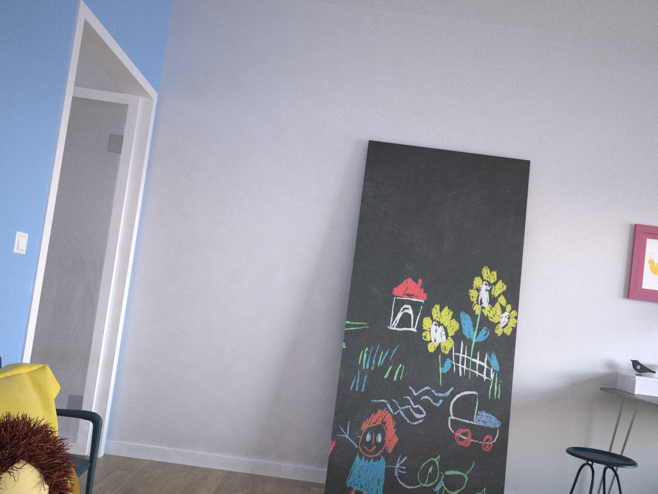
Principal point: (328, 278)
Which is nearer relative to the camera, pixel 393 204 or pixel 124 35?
pixel 124 35

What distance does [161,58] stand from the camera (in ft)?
11.1

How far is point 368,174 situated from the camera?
3.33 metres

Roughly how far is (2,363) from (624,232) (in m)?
3.26

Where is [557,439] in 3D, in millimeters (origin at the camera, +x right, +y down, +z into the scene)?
(1317, 925, 3280)

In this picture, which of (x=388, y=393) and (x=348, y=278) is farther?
(x=348, y=278)

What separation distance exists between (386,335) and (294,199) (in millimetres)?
964

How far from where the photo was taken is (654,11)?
2891mm

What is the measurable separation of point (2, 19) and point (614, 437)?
3.46m

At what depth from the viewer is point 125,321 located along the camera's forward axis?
11.0 feet

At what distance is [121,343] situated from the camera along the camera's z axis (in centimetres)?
333

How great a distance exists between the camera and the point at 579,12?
120 inches

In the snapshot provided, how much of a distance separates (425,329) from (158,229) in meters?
1.66

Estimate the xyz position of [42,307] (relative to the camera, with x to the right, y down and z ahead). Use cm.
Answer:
(-162, 17, 321)

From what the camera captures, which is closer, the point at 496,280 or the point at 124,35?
the point at 124,35

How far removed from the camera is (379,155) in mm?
3344

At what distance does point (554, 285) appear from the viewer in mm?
3332

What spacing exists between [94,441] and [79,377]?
50.0 inches

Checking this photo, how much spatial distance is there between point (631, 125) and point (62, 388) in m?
3.64

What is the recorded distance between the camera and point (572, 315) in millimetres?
3320

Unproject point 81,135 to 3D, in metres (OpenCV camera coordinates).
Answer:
(-1.43, -0.82, 3.28)
